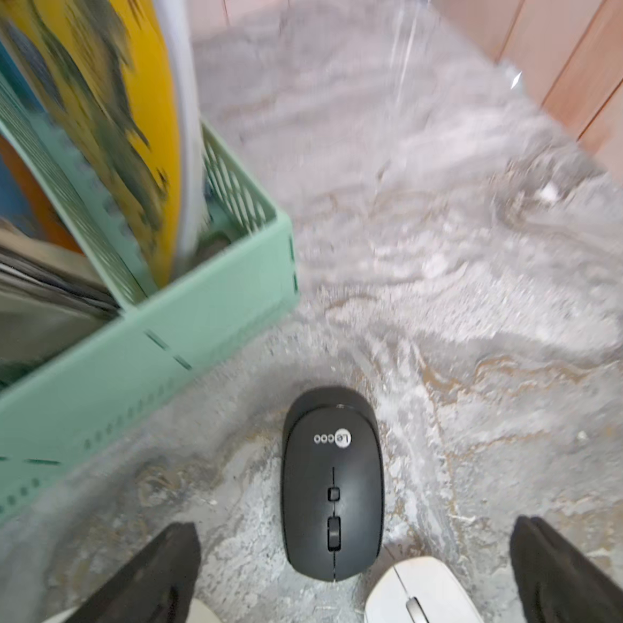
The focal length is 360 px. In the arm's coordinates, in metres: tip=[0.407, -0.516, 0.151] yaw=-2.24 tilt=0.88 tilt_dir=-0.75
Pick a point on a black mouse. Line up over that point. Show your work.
Black mouse: at (333, 484)
Going straight down, the gripper lands at: (336, 512)
Error right in the picture ~ -0.002 m
Error up in the picture ~ 0.012 m
Picture right, in the arm's axes = (cos(yaw), sin(yaw)) = (cos(-2.24), sin(-2.24)) = (-0.620, -0.784)
Picture up, in the arm's axes = (-sin(yaw), cos(yaw)) = (0.784, -0.620)
Move = error right * picture right + error up * picture up = -0.002 * (-0.620, -0.784) + 0.012 * (0.784, -0.620) = (0.011, -0.006) m
Target = tip + move = (0.407, -0.516) + (0.011, -0.006) = (0.418, -0.522) m
Distance to move = sqrt(0.011**2 + (-0.006)**2) = 0.013 m
Lined up before moving (within 0.02 m)? 0.013 < 0.02, so yes
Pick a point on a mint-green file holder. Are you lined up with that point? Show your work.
Mint-green file holder: at (84, 400)
Going straight down, the gripper lands at: (336, 512)
Error right in the picture ~ -0.116 m
Error up in the picture ~ 0.045 m
Picture right, in the arm's axes = (cos(yaw), sin(yaw)) = (cos(-2.24), sin(-2.24)) = (-0.620, -0.784)
Picture up, in the arm's axes = (-sin(yaw), cos(yaw)) = (0.784, -0.620)
Move = error right * picture right + error up * picture up = -0.116 * (-0.620, -0.784) + 0.045 * (0.784, -0.620) = (0.107, 0.063) m
Target = tip + move = (0.407, -0.516) + (0.107, 0.063) = (0.514, -0.453) m
Distance to move = sqrt(0.107**2 + 0.063**2) = 0.124 m
Lined up (within 0.02 m)? 0.124 >= 0.02, so no
